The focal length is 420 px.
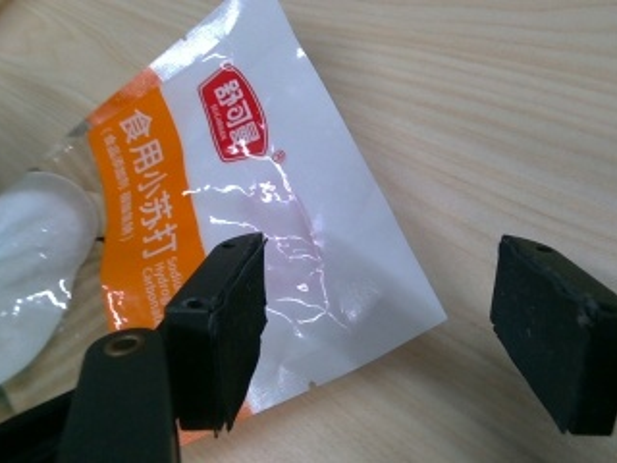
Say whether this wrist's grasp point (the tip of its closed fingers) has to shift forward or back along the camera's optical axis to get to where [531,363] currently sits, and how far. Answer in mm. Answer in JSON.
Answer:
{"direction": "back", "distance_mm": 32}

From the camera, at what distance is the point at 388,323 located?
0.435 feet

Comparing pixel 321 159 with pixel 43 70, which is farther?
pixel 43 70

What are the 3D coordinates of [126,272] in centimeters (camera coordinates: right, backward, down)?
(-6.2, -14.7, 1.4)

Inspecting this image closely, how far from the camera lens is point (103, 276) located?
14.9 cm

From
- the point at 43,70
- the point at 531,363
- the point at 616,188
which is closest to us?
the point at 531,363

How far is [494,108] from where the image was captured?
0.494 ft

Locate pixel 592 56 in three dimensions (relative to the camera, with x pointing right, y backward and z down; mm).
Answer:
(103, -144, -64)

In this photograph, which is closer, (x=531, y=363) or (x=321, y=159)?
(x=531, y=363)

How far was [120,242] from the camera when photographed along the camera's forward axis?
0.509 feet

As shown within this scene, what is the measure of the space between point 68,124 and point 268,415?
198mm

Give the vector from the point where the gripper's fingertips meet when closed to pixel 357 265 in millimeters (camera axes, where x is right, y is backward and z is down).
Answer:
(0, -28, 5)

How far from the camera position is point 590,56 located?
0.144 metres

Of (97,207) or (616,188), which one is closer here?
(616,188)

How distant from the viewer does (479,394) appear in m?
0.118

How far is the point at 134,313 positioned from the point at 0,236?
7.6 centimetres

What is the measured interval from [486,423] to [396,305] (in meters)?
0.042

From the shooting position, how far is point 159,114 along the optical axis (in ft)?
0.554

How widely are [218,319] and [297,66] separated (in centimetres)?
11.5

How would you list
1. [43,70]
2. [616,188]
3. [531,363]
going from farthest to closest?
1. [43,70]
2. [616,188]
3. [531,363]

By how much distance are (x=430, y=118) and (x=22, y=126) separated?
23.6 cm

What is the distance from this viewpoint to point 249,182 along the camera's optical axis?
0.500ft

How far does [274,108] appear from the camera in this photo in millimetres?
155

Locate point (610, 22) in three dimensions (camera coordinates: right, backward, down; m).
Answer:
(0.112, -0.147, -0.078)

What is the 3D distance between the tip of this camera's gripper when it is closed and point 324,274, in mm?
32

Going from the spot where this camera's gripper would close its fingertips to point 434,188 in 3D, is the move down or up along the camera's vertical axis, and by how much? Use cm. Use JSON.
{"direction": "up", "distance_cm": 2.2}

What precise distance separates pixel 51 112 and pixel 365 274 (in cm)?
21.8
